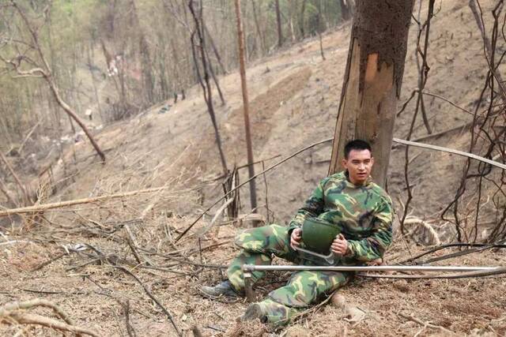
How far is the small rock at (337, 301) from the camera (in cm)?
339.9
